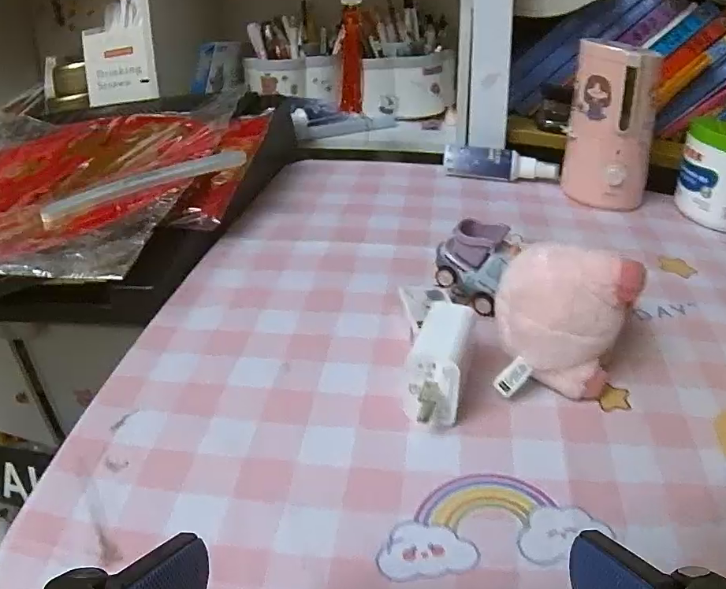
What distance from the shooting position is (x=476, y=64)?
0.59m

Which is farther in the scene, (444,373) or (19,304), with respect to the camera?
(19,304)

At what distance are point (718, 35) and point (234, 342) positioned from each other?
0.67 m

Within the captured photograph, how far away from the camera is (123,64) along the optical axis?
748 millimetres

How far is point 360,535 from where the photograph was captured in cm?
24.7

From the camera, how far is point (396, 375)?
0.34m

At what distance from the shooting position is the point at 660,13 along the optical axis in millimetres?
595

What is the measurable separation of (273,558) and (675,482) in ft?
0.68

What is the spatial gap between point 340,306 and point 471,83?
0.34m

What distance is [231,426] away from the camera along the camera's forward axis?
309 millimetres

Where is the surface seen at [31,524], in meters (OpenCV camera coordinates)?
(-0.171, 0.109, 0.250)

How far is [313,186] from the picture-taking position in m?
0.61

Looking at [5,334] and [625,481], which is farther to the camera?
[5,334]

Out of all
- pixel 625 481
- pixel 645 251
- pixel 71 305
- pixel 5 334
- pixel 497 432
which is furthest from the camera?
pixel 5 334

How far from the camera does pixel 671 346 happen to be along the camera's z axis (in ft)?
1.19

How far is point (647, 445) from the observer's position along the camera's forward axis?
0.942 ft

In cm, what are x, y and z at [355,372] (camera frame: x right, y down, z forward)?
(-0.5, 4.6, 34.6)

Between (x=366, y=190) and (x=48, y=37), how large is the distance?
81.1 centimetres

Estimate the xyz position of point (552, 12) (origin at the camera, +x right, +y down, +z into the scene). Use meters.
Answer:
(0.203, -0.325, 0.585)

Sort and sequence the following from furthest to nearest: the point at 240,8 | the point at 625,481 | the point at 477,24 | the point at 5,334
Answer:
the point at 5,334 → the point at 240,8 → the point at 477,24 → the point at 625,481

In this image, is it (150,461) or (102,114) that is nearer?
(150,461)

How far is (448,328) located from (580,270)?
77 mm

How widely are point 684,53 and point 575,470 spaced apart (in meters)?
0.59
